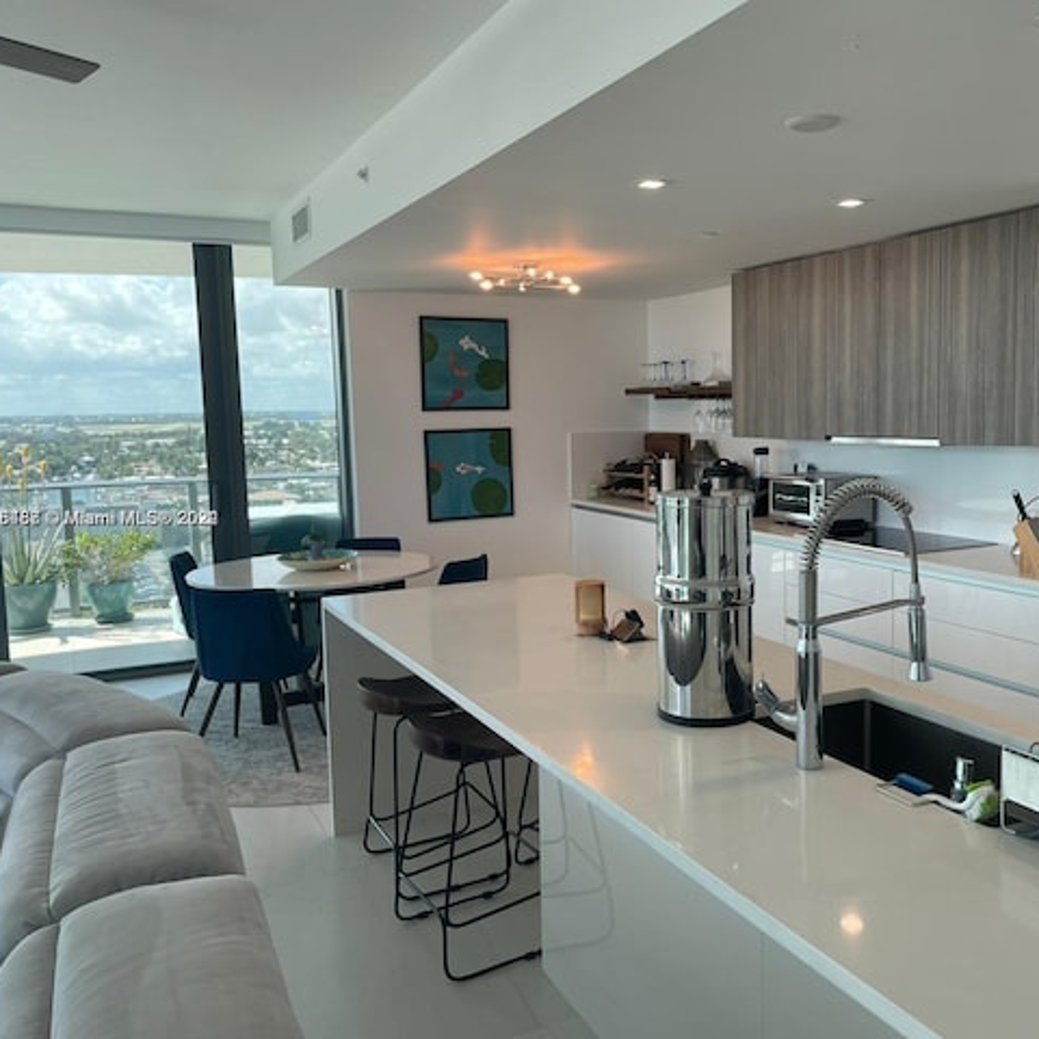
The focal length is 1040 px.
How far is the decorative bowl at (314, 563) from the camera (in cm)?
502.7
